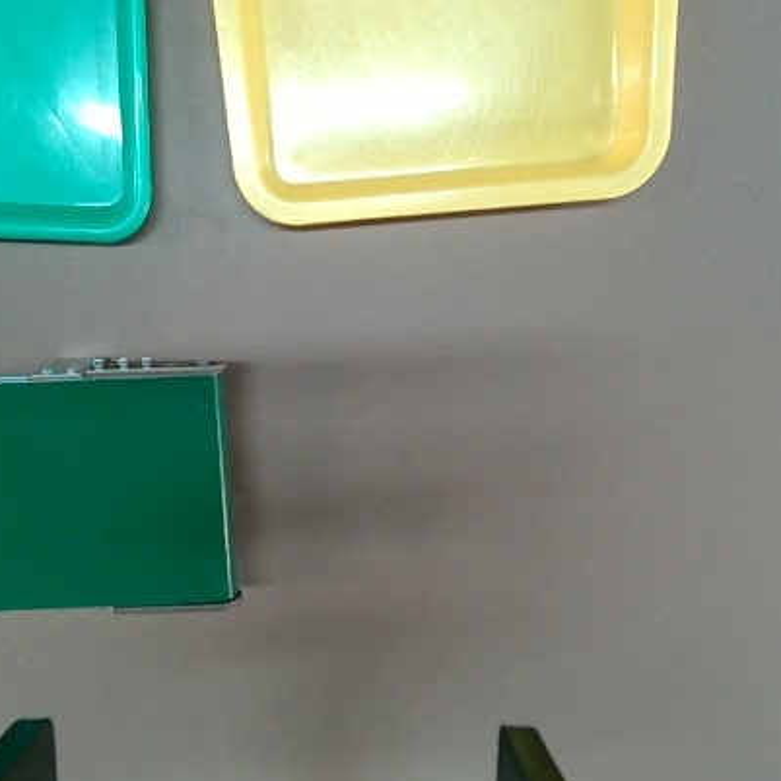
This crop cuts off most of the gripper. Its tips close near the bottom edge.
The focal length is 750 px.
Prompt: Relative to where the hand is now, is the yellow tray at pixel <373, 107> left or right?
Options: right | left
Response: right

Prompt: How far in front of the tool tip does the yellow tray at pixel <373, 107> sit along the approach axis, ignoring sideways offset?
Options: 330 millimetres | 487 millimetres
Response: 330 millimetres

